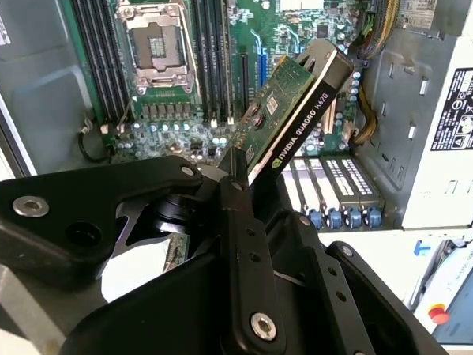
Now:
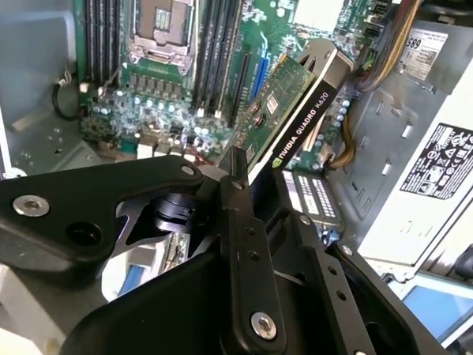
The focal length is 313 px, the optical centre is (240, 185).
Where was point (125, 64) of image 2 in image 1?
[134, 98]
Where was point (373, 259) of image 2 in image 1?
[420, 229]
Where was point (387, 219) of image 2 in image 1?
[426, 184]
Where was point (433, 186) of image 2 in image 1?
[468, 138]
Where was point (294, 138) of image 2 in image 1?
moved
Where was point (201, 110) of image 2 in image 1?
[214, 121]
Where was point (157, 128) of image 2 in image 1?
[178, 149]
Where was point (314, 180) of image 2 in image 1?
[344, 161]
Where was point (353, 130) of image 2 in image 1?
[371, 99]
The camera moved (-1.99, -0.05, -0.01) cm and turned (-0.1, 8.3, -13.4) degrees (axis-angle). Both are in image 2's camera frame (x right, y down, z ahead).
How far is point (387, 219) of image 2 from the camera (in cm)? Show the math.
In image 1: (426, 184)
Lens distortion: small
Corrected for the turn = (426, 184) rotated by (0.1, -8.3, 13.4) degrees = (365, 219)
Shift in x = 365 − 387 = -22 px
Pixels from centre = 365 − 240 = 125 px
Depth = (focal length × move right − pixels from centre × move ahead) ÷ shift = (313 × (-1.99) − 125 × (-0.01)) ÷ (-22) = (-622.87 − (-1.25)) ÷ (-22) = -621.62 ÷ (-22) = 28.3 cm
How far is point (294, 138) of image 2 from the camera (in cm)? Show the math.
In image 1: it moved, so can't triangulate
Estimated depth ≈ 15.6 cm
